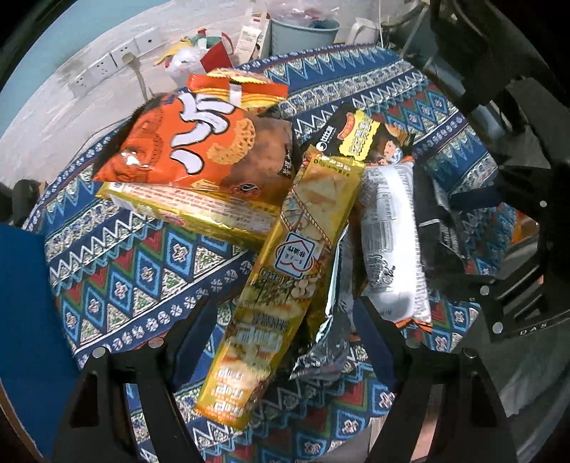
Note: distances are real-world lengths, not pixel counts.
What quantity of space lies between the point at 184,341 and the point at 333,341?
0.10 metres

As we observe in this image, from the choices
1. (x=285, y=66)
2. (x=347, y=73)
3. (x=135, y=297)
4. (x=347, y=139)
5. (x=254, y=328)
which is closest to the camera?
(x=254, y=328)

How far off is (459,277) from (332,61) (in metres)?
0.30

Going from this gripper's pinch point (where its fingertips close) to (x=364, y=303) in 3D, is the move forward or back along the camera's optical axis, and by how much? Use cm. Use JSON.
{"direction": "back", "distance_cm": 3.0}

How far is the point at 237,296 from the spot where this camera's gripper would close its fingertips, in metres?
0.06

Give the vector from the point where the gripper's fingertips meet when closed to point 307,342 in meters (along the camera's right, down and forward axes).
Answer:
(0.016, 0.033, 0.003)

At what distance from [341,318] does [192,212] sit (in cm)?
13.3

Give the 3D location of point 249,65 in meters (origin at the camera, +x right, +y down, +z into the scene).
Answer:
(-0.042, -0.217, 0.205)

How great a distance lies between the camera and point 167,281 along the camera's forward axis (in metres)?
0.17

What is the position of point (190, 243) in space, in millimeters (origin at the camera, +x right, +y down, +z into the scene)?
(-81, 3, 178)

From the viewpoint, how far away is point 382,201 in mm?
134

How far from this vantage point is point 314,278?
0.13 m

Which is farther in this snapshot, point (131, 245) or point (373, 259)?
point (131, 245)

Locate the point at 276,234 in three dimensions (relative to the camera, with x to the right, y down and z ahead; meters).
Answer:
(-0.004, -0.003, 0.130)

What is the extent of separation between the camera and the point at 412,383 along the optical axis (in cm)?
5.0

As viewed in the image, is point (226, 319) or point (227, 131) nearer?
point (227, 131)

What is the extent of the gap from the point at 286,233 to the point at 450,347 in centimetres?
18.6

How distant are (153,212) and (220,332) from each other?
0.374ft

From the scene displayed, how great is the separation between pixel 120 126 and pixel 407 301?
32.6 centimetres

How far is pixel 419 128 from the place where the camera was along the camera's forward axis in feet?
0.74

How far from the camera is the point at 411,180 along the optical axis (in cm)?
14.9

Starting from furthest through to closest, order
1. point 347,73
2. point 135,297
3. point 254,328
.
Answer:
point 347,73
point 135,297
point 254,328

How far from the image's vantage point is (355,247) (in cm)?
15.3

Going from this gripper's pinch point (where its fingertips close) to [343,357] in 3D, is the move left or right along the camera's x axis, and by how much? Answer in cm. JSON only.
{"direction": "right", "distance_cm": 4.6}

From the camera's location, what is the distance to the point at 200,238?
180 mm

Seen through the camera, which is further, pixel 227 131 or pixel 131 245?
pixel 131 245

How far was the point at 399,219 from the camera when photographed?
0.426ft
